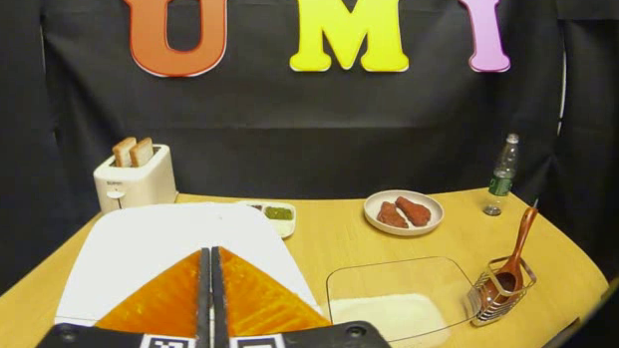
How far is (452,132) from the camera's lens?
2.885 feet

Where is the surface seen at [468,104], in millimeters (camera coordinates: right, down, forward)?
(489, -197, 847)

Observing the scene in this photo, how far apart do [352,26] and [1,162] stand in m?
0.99

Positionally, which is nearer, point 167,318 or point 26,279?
point 167,318

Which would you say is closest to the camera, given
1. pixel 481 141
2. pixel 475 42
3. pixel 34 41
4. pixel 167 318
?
pixel 167 318

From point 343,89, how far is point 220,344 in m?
0.78

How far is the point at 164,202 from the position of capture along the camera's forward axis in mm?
651

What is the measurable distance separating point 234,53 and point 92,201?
0.69m

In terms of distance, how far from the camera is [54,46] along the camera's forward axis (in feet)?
1.92

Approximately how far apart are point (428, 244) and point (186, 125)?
658mm

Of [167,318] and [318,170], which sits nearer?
[167,318]

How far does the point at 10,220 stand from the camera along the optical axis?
1.814 ft

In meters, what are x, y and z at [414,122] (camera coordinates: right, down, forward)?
(0.298, -0.146, 0.849)

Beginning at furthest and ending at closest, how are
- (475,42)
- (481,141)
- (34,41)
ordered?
(481,141)
(475,42)
(34,41)

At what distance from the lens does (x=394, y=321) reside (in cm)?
39.0

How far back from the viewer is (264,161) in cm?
84.0

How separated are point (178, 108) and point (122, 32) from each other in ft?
0.94

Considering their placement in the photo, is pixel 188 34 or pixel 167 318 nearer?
pixel 167 318

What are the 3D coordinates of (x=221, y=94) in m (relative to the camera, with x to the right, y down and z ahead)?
(-0.217, -0.226, 0.748)

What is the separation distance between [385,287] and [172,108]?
67.7 cm

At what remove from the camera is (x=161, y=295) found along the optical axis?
98 millimetres

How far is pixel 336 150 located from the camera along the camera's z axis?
85.5 cm

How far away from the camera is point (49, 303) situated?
12.25 inches
